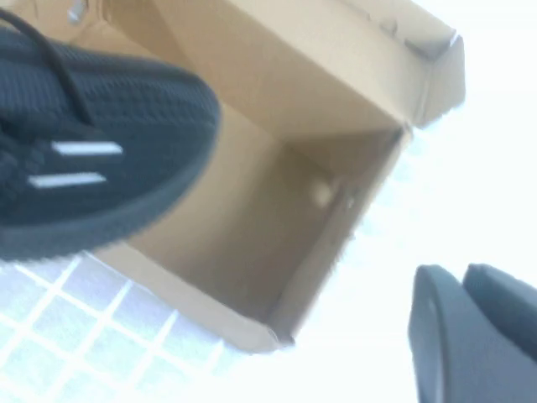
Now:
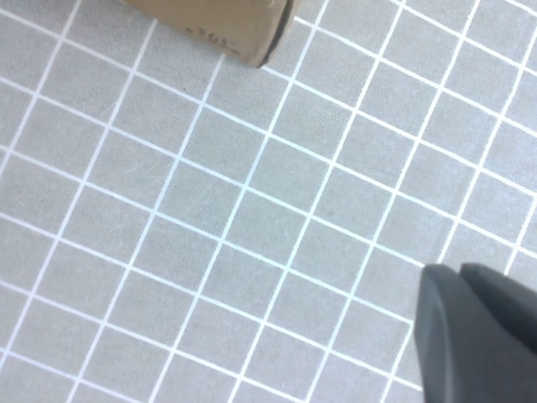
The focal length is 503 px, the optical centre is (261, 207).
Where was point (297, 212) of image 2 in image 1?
out of view
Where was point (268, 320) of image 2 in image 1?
out of view
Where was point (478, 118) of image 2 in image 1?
out of view
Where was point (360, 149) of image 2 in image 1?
out of view
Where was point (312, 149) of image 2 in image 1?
out of view
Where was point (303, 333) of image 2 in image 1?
out of view
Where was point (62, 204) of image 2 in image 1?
out of view
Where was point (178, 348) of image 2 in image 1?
out of view
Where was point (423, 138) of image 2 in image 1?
out of view
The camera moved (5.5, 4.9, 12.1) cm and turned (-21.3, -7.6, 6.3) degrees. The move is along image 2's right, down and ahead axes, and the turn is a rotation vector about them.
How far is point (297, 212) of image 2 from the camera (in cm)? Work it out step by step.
Same point in image 1: out of view, so can't triangulate
Depth by eye: about 34.1 cm
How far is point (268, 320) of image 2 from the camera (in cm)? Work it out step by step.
Same point in image 1: out of view, so can't triangulate
Depth by eye: about 33.8 cm
